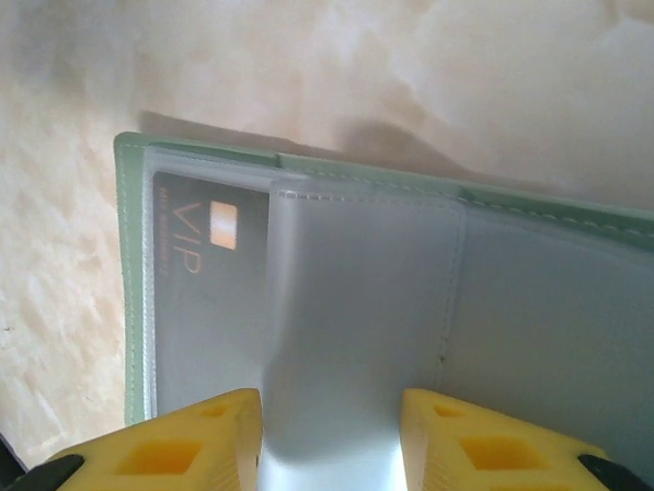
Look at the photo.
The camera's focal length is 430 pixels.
How far off is pixel <261, 406> from whoever took this picture?
[1] 0.098 m
[2] 0.446 m
[3] 0.209 m
[4] 0.952 m
1

What's the camera depth reading for pixel <471, 346>?
[1] 0.087 m
[2] 0.161 m
1

How far away from the viewer does pixel <509, 399> sit?
[1] 0.129 m
[2] 0.056 m
[3] 0.085 m
3

Is pixel <398, 427> more in the foreground than pixel <637, 196>?
[1] No
[2] Yes
1

How far away does pixel <354, 379> sit from the point where this was shot?
[1] 0.090 m
[2] 0.022 m
[3] 0.044 m
1

